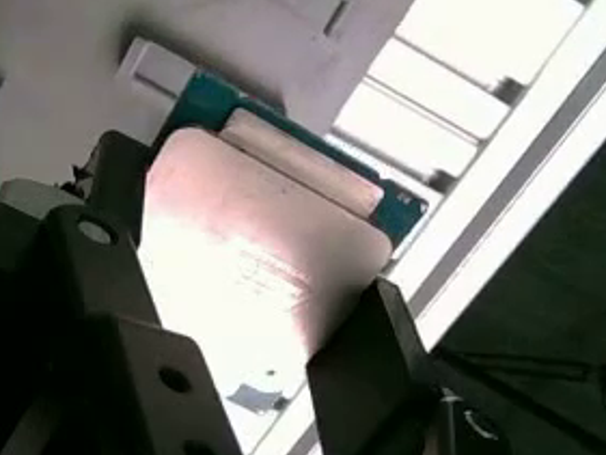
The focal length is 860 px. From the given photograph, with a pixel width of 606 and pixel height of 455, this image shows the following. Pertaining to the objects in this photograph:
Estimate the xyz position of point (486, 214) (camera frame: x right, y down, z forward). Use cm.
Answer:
(6.9, -0.4, 33.8)

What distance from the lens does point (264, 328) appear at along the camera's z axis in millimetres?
154

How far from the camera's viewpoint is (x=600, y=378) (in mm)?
1284

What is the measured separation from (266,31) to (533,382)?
1.160 m

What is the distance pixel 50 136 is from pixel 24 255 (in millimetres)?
207

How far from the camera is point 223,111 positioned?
5.47 inches

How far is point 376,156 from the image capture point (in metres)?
0.326

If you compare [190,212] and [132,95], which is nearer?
[190,212]

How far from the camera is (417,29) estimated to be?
30.4 cm

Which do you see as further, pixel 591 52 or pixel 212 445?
pixel 591 52

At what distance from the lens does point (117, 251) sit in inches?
4.35

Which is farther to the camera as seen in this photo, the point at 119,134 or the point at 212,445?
the point at 119,134

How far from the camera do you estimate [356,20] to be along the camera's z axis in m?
0.292

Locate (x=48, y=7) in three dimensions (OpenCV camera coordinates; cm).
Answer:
(-8.5, -7.4, 28.4)

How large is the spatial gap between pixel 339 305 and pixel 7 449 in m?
0.072

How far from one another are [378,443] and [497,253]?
221 millimetres

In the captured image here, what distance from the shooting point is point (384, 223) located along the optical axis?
14.9 centimetres

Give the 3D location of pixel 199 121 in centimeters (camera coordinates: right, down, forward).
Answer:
(-1.7, -1.7, 13.8)

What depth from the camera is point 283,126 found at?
0.142 metres

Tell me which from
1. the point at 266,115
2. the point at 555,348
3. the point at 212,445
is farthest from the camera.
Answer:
the point at 555,348

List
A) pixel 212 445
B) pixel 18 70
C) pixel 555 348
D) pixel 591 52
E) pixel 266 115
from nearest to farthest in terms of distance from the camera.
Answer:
pixel 212 445 → pixel 266 115 → pixel 18 70 → pixel 591 52 → pixel 555 348

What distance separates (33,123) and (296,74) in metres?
0.095

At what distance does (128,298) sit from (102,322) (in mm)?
10
